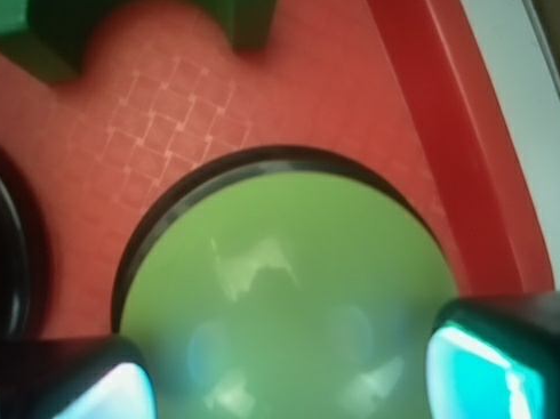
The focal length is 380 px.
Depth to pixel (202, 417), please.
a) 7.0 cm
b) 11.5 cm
a
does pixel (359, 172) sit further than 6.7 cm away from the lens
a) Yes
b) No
a
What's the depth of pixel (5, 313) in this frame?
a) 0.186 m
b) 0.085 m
b
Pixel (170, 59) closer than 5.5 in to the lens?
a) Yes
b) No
a
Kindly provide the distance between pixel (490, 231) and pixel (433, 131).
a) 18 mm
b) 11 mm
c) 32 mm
c
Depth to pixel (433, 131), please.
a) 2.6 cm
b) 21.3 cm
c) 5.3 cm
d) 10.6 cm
d
